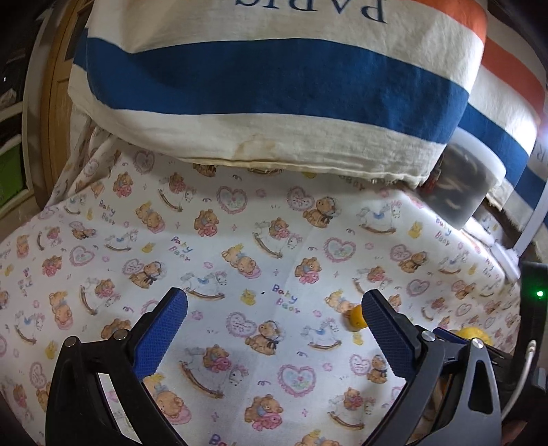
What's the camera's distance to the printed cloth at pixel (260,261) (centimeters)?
Approx. 24.2 cm.

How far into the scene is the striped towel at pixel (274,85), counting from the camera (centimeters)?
Approx. 12.7 cm.

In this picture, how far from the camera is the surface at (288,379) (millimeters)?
Approx. 147 mm.

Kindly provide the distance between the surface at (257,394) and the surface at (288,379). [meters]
Approx. 0.032 m.

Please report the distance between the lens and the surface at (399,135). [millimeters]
Approx. 133 mm.

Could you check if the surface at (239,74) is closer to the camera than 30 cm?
Yes.

